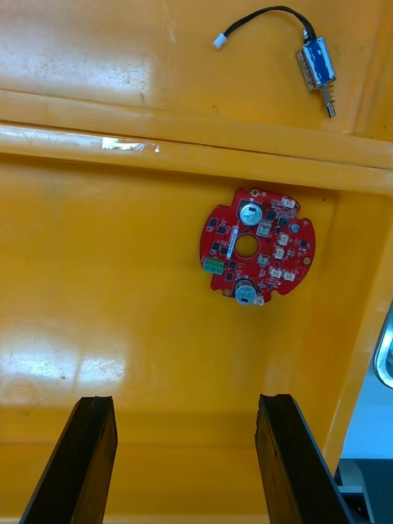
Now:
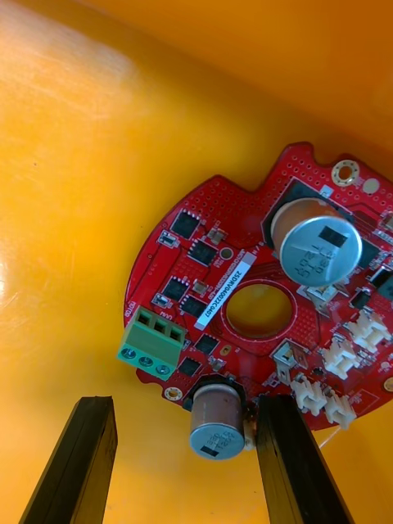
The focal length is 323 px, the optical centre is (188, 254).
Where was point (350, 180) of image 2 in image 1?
[257, 194]
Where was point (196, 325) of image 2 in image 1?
[226, 258]
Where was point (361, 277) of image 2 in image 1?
[274, 222]
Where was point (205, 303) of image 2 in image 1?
[227, 248]
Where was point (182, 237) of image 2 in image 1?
[213, 227]
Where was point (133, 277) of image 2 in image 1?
[201, 247]
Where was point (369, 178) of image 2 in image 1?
[262, 192]
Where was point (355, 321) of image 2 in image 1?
[279, 238]
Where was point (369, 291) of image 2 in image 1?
[279, 226]
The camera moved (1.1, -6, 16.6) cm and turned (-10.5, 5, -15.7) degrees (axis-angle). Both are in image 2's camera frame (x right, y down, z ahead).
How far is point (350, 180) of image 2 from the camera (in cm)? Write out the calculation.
Match in image 1: (257, 194)
Lens distortion: small
Corrected for the turn = (257, 194) rotated by (10.5, -5, 15.7) degrees = (253, 150)
Disparity in x = 253 - 350 = -97 px
Pixels from centre = 253 - 188 = 65 px
Depth = (focal length · move right - pixels from centre · move ahead) / disparity = (323 · 1.1 - 65 · 16.6) / (-97) = (355.3 - 1079) / (-97) = -723.7 / (-97) = 7.5 cm
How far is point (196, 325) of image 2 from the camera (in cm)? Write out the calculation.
Match in image 1: (226, 258)
Lens distortion: small
Corrected for the turn = (226, 258) rotated by (10.5, -5, 15.7) degrees = (204, 206)
Disparity in y = 206 - 325 = -119 px
Pixels from centre = 206 - 254 = -48 px
Depth = (focal length · move down - pixels from centre · move ahead) / disparity = (323 · (-6) - (-48) · 16.6) / (-119) = (-1938 - (-796.8)) / (-119) = -1141.2 / (-119) = 9.6 cm
